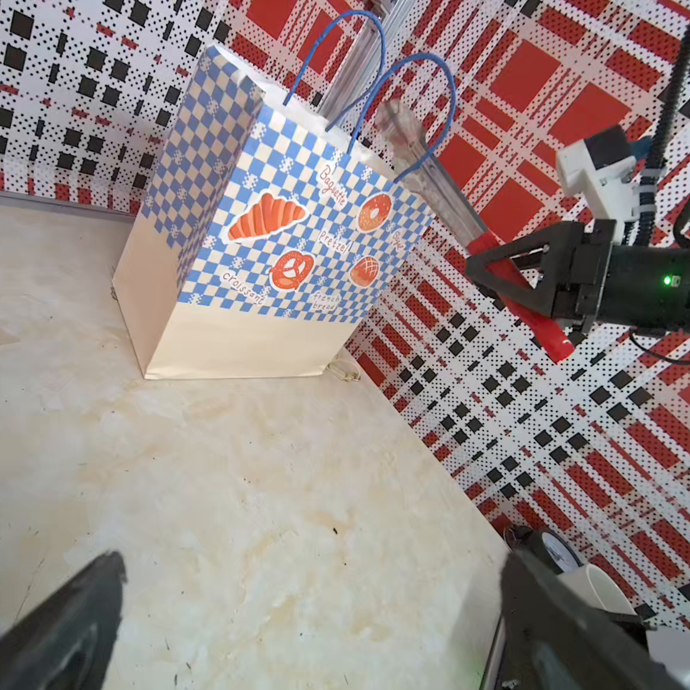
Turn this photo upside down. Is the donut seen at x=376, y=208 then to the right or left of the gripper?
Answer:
Left.
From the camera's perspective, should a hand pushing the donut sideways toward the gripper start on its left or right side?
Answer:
Right.
